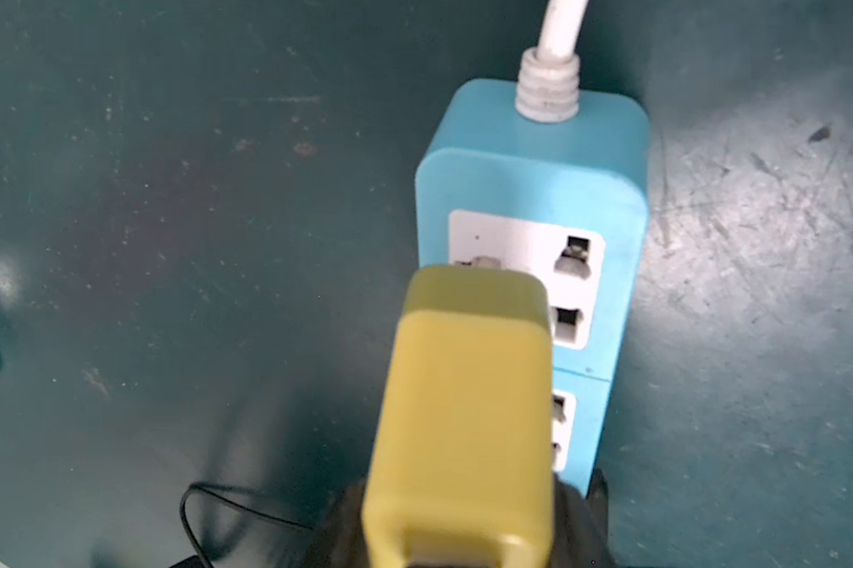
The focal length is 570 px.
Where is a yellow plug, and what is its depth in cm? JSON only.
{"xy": [462, 484], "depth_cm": 7.2}
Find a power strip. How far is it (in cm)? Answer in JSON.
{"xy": [529, 195], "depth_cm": 10.9}
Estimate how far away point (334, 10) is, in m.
0.141
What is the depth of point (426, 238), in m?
0.120
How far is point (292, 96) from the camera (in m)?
0.158
